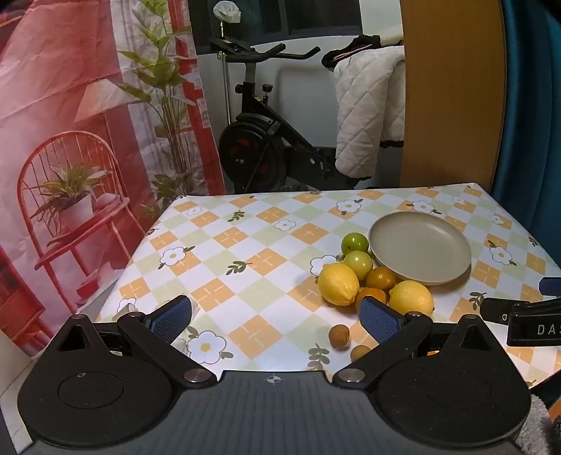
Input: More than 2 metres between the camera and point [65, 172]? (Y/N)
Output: N
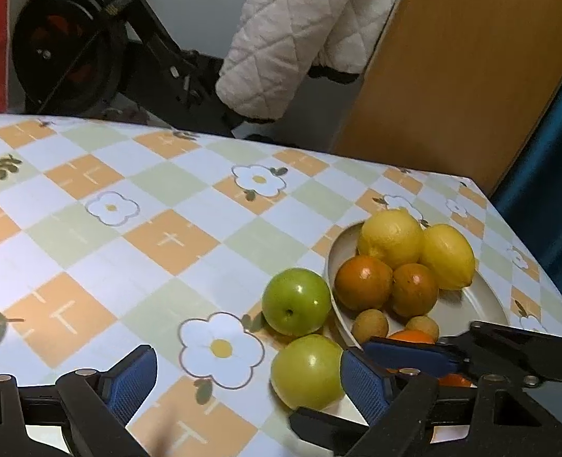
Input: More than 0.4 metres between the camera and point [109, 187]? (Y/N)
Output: N
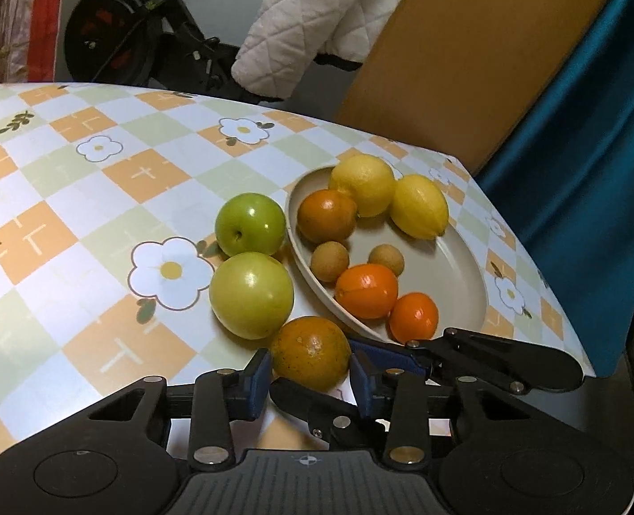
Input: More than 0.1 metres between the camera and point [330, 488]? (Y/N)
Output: N
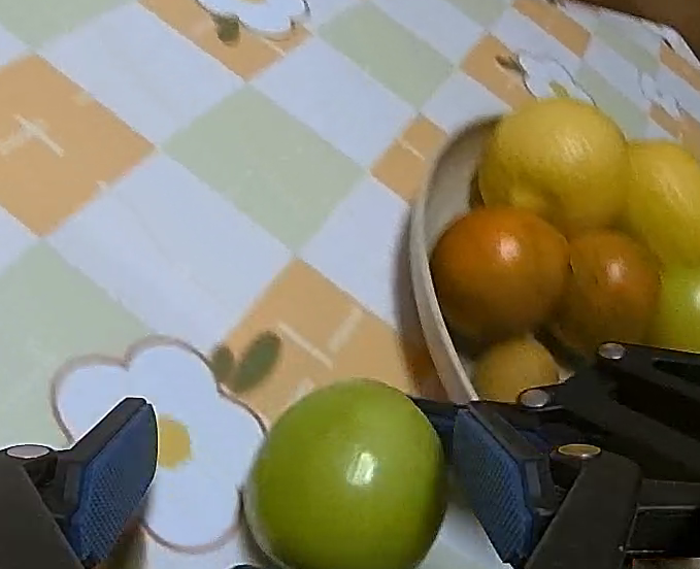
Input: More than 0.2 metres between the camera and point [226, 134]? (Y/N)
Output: Y
